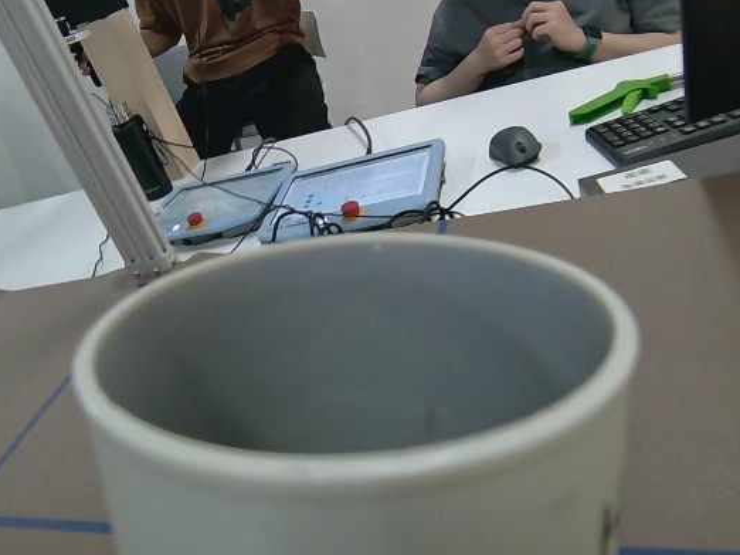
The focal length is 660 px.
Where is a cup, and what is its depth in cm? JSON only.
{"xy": [384, 403], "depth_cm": 14.6}
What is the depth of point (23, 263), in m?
1.465
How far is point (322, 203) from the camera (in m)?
1.077
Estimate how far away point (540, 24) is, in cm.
130.2
